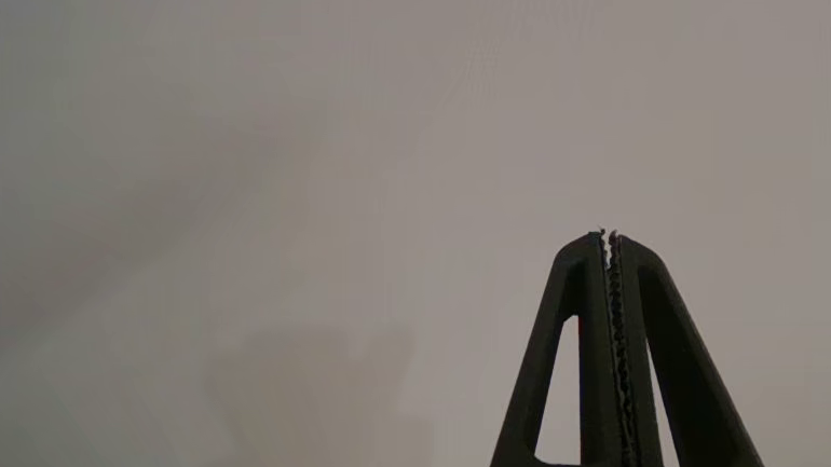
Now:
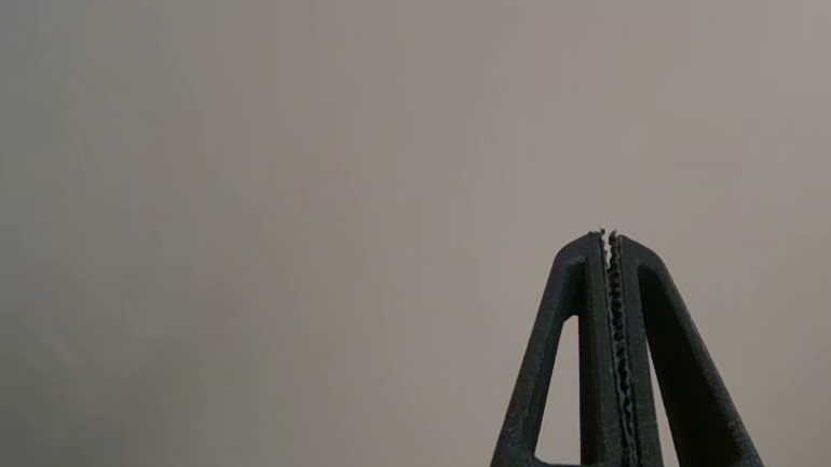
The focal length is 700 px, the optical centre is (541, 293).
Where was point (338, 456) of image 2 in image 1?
out of view
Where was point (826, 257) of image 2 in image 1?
out of view
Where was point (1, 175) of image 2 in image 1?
out of view
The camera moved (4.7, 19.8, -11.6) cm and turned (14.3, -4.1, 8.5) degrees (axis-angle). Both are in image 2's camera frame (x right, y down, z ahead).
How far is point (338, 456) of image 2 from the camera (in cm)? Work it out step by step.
Match in image 1: out of view, so can't triangulate
Depth ~ 64.1 cm
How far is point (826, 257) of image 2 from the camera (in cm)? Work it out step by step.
Match in image 1: out of view, so can't triangulate
Depth ~ 53.0 cm
